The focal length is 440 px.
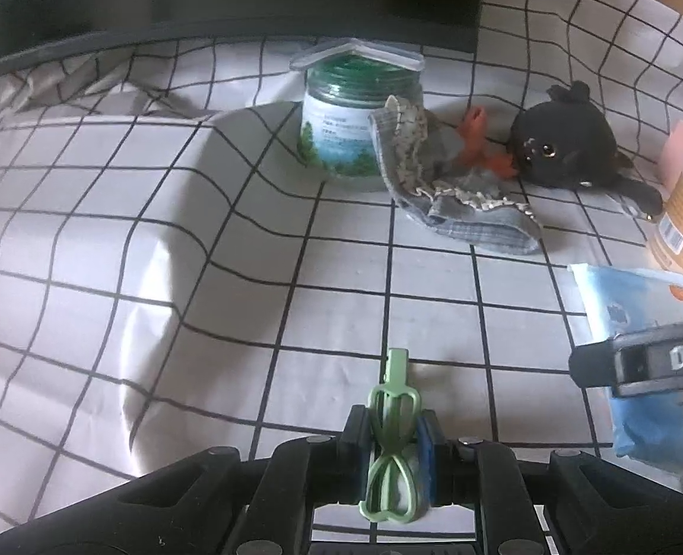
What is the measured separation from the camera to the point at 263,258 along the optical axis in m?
0.233

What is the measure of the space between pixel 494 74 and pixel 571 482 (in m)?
0.354

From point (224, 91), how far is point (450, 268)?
0.859 feet

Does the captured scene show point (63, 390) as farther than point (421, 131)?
No

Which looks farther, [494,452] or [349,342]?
[349,342]

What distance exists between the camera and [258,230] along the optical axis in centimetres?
24.5

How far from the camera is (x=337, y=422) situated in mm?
167

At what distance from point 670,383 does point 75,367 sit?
0.827 feet

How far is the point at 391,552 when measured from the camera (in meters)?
0.057

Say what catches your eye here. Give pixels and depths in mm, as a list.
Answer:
- black plush toy (563, 145): 264 mm
- green-lidded jar (356, 118): 244 mm
- green plastic clip (393, 427): 140 mm
- grey sock (460, 195): 254 mm

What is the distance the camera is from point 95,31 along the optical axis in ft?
0.919

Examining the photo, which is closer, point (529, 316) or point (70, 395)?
point (70, 395)

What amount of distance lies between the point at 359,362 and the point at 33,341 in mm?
166

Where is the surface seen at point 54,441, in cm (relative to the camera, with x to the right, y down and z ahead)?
(-12.5, 6.6, 15.1)

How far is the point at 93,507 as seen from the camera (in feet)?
0.210

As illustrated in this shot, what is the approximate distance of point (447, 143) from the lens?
0.871 feet

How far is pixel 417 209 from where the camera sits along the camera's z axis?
24.6 centimetres

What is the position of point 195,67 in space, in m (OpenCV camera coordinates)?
(-0.140, -0.197, 0.368)
